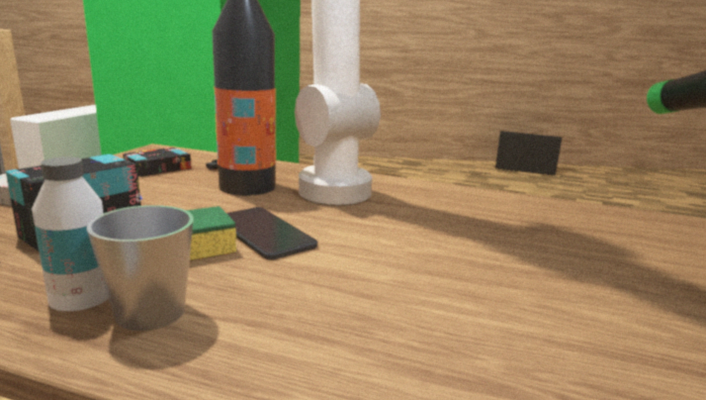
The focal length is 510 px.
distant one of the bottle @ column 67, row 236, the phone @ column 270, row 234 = phone
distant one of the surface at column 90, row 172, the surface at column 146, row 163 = surface at column 146, row 163
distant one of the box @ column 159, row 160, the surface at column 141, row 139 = surface at column 141, row 139
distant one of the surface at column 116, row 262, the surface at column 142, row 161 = surface at column 142, row 161
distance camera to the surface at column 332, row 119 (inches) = 27.3
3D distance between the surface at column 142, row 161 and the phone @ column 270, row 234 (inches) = 13.5
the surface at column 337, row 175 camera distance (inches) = 29.4
